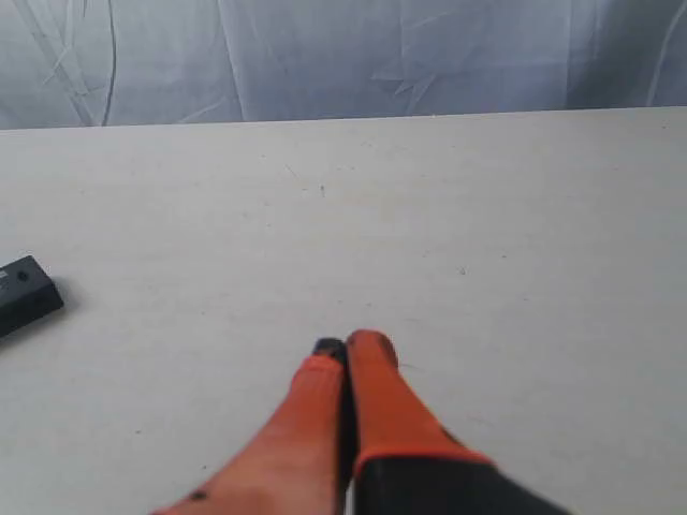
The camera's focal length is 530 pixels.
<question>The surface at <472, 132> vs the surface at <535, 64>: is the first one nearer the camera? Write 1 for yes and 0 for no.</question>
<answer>1</answer>
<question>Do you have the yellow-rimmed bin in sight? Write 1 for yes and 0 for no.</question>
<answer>0</answer>
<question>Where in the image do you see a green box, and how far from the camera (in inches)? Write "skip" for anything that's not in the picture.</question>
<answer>skip</answer>
